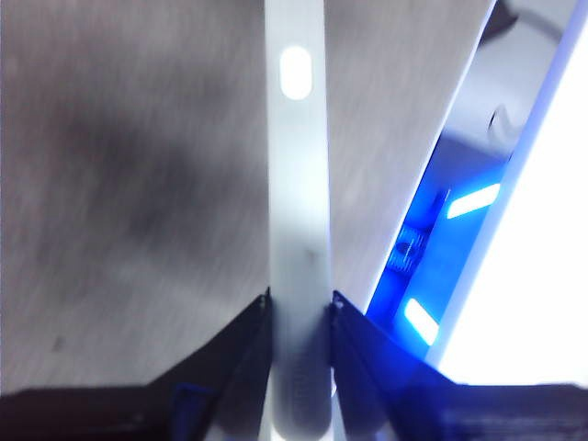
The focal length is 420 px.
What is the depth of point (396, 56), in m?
0.24
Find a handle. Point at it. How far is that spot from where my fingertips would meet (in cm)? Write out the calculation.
Where the fingertips would meet: pixel (304, 321), depth ≈ 12.3 cm
Handle: pixel (296, 183), depth ≈ 11.4 cm
Ahead = object depth − fingertip depth = 11.4 − 12.3 = -0.9 cm
Right of the fingertips ≈ -0.2 cm
Down from the fingertips ≈ -4.0 cm
Total distance = √(ahead² + right² + down²) = √((-0.9)² + (-0.2)² + (-4.0)²) = 4.1 cm
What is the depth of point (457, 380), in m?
0.23
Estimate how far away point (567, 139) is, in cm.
22.8
